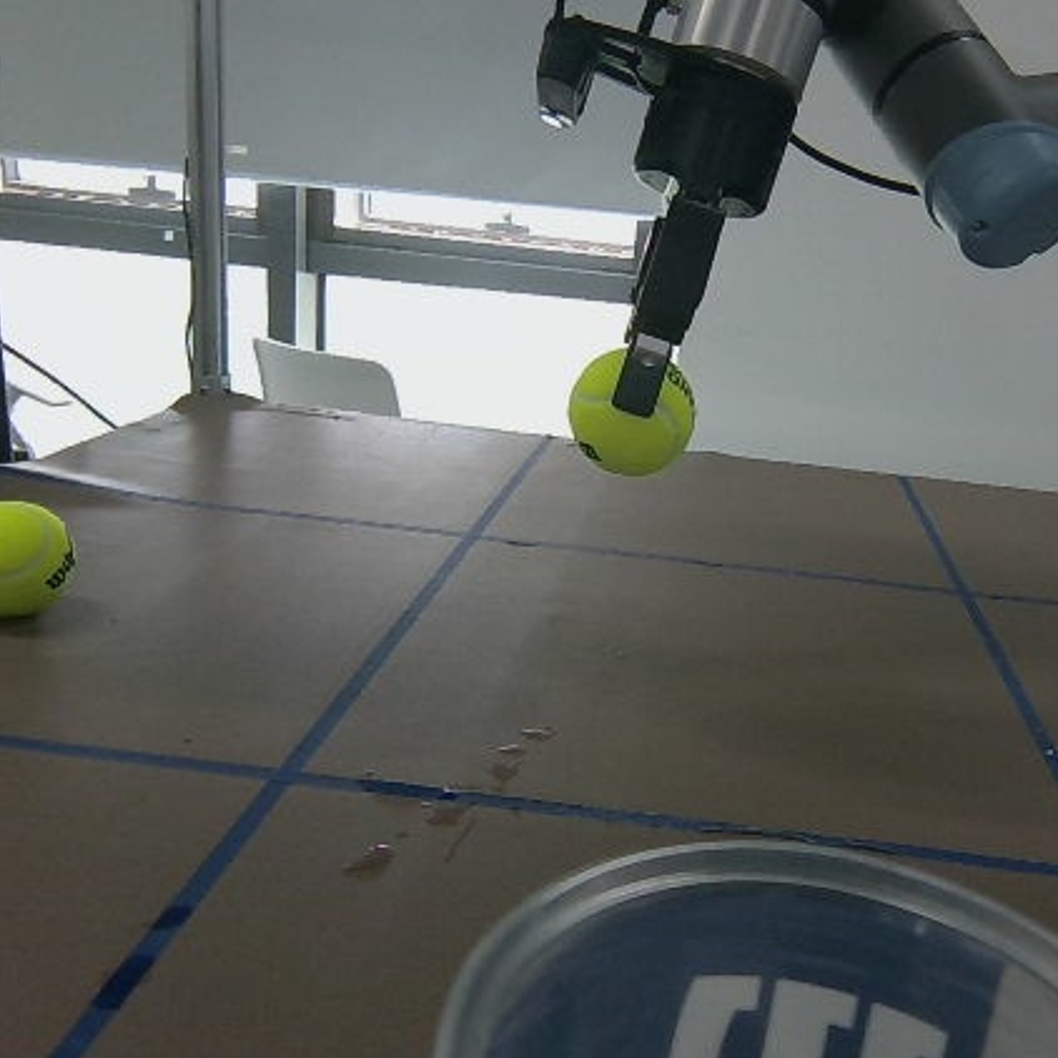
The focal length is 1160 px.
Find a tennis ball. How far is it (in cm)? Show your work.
Location: (11, 555)
Edges: (11, 502), (11, 615)
Apparent size = 615 - 502 = 113 px
Physical size ≈ 6.7 cm
Depth = focal length · physical size / apparent size = 1160 · 6.7 / 113 = 68.8 cm
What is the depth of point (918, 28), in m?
0.621
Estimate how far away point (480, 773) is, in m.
0.580
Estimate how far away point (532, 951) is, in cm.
45.3
